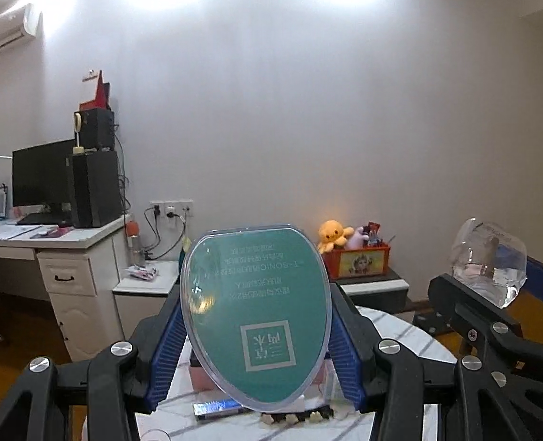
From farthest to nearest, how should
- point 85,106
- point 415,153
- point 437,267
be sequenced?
point 437,267
point 415,153
point 85,106

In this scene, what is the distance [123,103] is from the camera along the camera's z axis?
4.490ft

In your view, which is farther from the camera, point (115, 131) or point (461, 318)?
point (115, 131)

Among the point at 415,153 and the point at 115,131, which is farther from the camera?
the point at 415,153

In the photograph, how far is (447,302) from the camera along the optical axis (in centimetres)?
10.8

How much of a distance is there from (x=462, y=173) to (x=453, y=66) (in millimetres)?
711

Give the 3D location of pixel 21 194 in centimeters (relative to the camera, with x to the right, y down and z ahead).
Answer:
(-145.1, -14.8, 125.1)

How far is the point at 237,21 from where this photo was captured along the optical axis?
1331 millimetres

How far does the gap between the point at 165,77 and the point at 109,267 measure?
101.6 cm

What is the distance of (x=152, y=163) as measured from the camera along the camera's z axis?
1.45 metres

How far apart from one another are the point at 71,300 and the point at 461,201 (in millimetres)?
2245

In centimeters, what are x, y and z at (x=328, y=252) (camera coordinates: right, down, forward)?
(28.8, 16.3, 145.8)

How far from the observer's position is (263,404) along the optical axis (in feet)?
0.21

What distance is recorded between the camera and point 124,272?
4.361 ft

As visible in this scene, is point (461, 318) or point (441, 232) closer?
point (461, 318)

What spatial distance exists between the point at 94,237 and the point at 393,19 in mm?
2011

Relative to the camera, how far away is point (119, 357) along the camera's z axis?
0.06 m

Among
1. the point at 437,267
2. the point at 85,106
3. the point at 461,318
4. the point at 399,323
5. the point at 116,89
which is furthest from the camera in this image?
the point at 437,267

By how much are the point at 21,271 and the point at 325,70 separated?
2.42 m

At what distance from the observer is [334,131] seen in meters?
1.49

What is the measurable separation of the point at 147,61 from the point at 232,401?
1623mm

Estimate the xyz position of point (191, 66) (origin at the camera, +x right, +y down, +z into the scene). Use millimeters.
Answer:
(-413, -820, 1363)

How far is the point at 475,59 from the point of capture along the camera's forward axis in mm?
1450
